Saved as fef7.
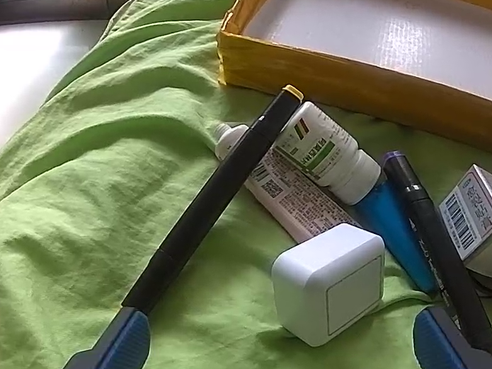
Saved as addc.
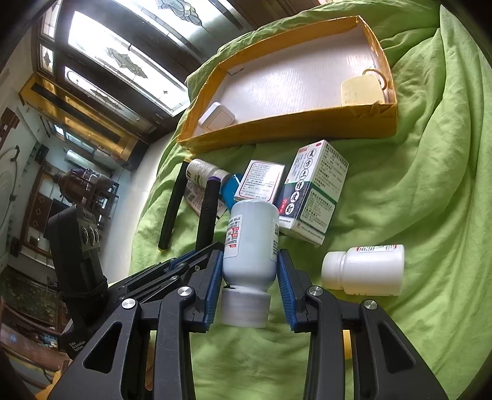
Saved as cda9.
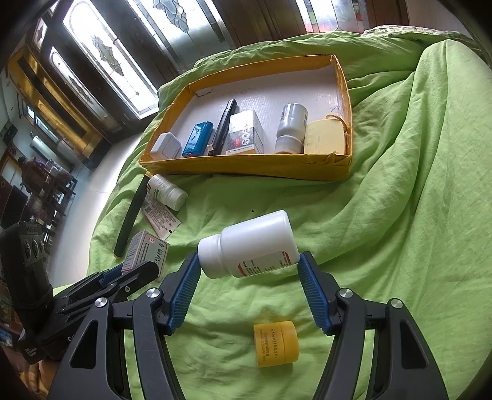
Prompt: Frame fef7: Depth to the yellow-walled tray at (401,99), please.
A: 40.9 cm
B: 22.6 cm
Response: B

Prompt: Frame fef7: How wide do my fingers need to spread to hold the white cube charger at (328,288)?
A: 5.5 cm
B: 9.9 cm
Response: A

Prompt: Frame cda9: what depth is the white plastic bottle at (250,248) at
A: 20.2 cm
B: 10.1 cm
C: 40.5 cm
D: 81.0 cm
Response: B

